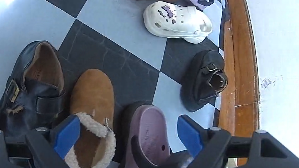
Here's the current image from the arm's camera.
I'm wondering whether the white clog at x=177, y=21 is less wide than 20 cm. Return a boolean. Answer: true
